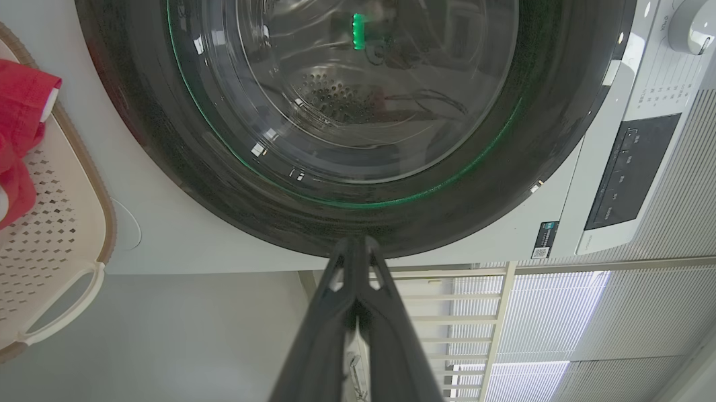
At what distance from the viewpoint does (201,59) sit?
341mm

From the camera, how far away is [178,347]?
0.753m

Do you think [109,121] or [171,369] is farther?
[171,369]

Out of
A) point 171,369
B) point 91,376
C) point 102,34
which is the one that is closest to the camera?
point 102,34

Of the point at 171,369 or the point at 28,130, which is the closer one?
the point at 28,130

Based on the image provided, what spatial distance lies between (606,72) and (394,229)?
268 millimetres

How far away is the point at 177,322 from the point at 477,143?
0.765m

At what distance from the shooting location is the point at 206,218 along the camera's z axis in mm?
462

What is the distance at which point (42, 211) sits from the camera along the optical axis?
407 mm

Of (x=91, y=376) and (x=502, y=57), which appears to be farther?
(x=91, y=376)

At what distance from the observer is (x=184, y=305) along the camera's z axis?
79.3cm

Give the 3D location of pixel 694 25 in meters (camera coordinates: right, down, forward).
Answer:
(0.333, -0.176, 0.299)

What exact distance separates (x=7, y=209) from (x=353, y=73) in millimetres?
397

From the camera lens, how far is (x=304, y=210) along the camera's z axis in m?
0.409

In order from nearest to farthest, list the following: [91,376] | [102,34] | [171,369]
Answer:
1. [102,34]
2. [91,376]
3. [171,369]

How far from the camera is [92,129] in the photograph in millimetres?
393

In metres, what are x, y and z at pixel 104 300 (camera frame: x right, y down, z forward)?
(-0.445, 0.176, 0.569)

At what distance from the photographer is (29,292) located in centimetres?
35.8

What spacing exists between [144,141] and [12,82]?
0.443ft

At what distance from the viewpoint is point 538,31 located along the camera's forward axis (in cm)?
30.0

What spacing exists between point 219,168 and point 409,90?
23.4cm

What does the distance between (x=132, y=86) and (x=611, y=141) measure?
0.530 meters

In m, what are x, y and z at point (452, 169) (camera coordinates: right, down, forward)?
(0.112, -0.036, 0.379)
